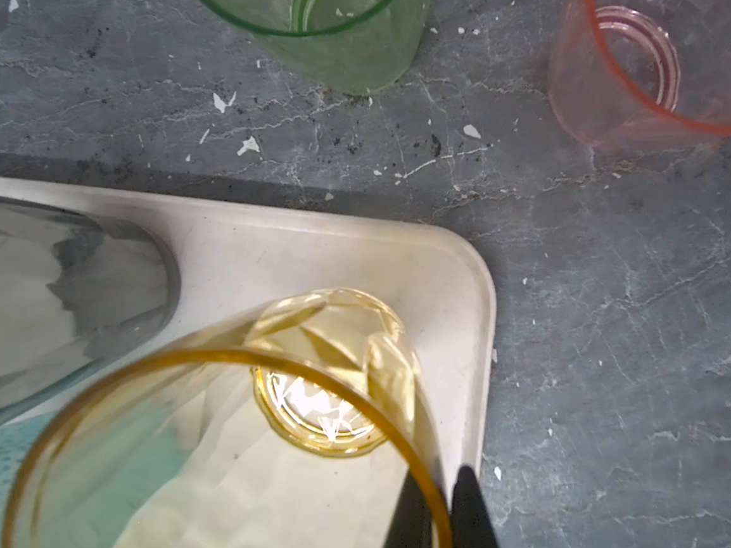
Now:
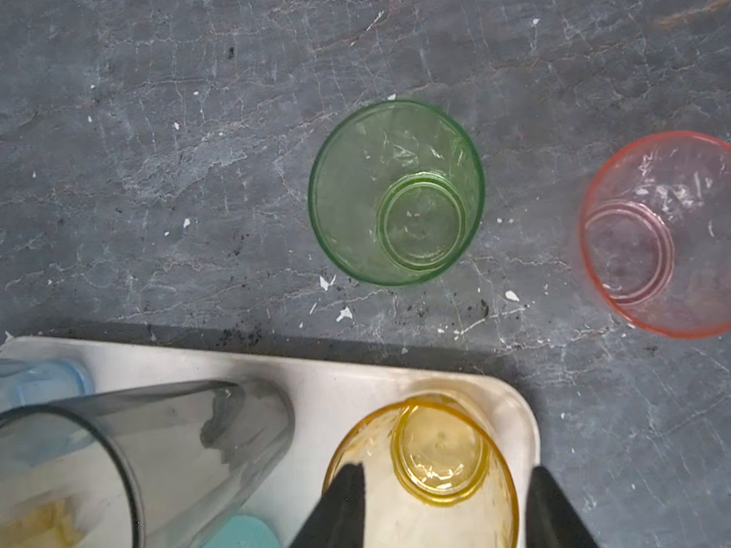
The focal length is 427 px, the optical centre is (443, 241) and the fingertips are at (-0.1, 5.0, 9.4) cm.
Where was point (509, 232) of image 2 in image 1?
[473, 47]
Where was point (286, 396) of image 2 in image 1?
[166, 249]
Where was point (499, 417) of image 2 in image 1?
[446, 282]
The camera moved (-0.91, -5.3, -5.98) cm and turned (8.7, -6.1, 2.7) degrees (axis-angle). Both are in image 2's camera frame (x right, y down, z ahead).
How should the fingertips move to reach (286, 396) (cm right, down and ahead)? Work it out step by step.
Match in image 1: (166, 249)
Lens distortion: small, but non-square pixels can throw off triangulation
Depth by eye ≈ 27.7 cm
Right of the camera ≈ -10.2 cm
Down from the camera ≈ 9.4 cm
Offset = (right, down, depth) − fingertips = (-10.2, 9.4, 27.7) − (-0.1, 5.0, 9.4) = (-10.1, 4.4, 18.3) cm
Between the fingers? no
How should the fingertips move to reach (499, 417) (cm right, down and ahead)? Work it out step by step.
Match in image 1: (446, 282)
Lens distortion: small, but non-square pixels can throw off triangulation
Depth by eye ≈ 26.3 cm
Right of the camera ≈ 3.4 cm
Down from the camera ≈ 10.2 cm
Offset = (right, down, depth) − fingertips = (3.4, 10.2, 26.3) − (-0.1, 5.0, 9.4) = (3.5, 5.2, 16.9) cm
Between the fingers? no
